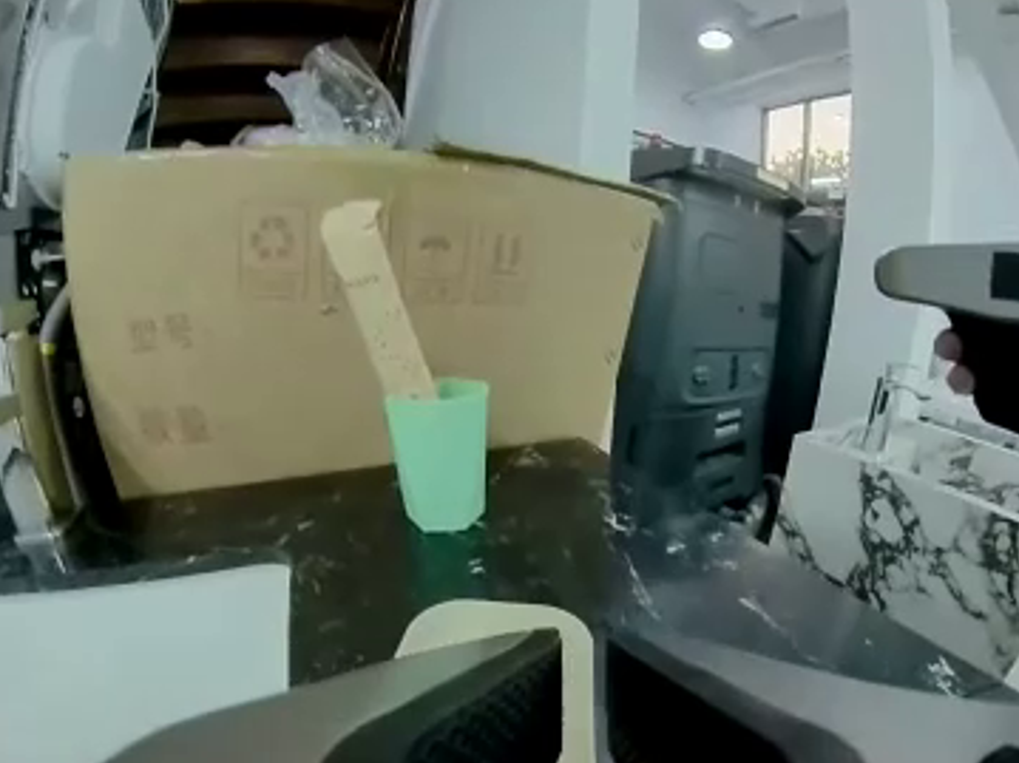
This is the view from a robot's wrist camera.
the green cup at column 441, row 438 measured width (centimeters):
6
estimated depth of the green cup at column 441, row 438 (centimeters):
26
